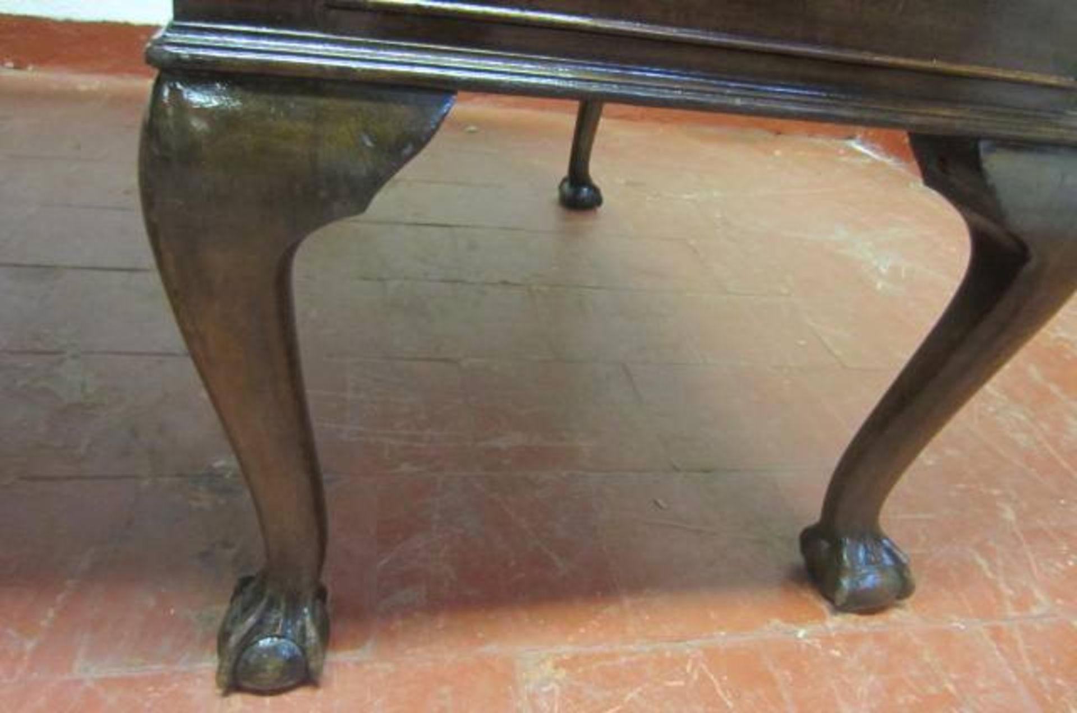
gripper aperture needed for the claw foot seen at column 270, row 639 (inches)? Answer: It measures about 2.5 inches.
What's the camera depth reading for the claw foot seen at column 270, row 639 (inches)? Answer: I'd say 23.8 inches.
